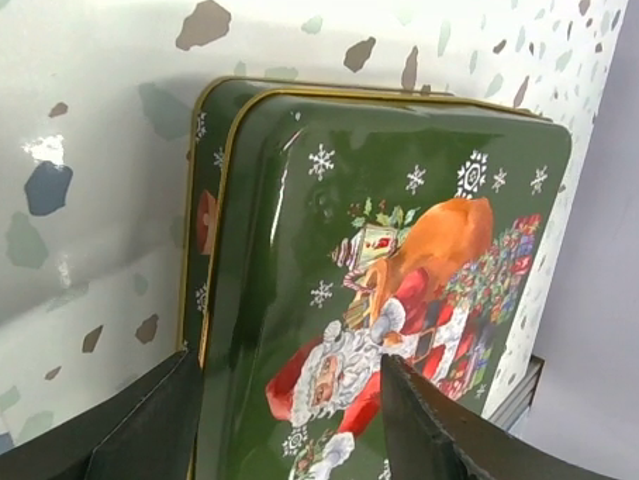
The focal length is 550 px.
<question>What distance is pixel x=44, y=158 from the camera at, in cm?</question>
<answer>Looks like 14.3 cm.</answer>
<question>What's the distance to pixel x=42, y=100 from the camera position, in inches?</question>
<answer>Maybe 5.4 in.</answer>
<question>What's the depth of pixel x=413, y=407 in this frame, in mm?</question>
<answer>It's 102 mm away.</answer>
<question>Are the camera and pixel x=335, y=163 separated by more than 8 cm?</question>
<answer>yes</answer>
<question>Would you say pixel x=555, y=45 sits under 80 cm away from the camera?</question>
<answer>yes</answer>
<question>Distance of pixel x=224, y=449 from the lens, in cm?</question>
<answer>It's 15.9 cm away.</answer>
